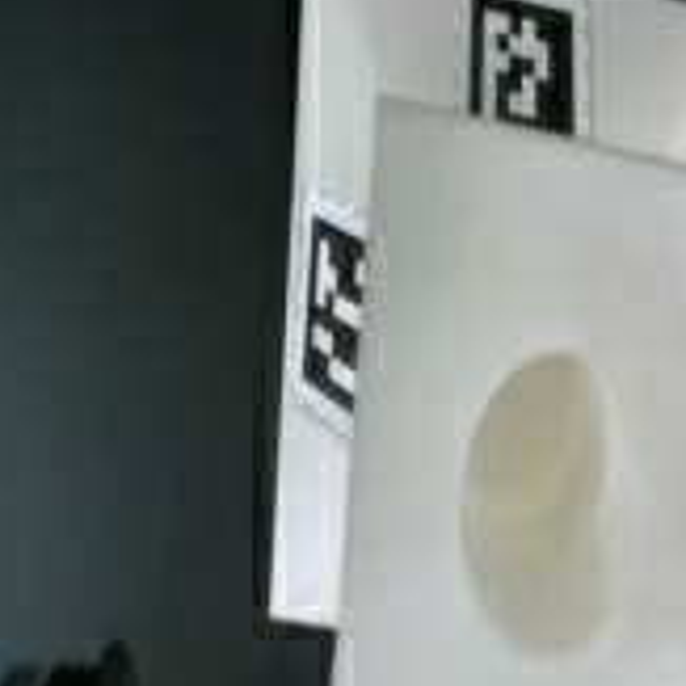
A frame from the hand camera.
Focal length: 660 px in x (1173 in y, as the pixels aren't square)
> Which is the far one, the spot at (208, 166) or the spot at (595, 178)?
the spot at (208, 166)
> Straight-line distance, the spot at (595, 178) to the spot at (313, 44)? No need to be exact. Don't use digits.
seven centimetres
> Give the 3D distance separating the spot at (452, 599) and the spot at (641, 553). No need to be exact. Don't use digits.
three centimetres
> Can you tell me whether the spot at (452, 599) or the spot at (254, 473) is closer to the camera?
the spot at (452, 599)
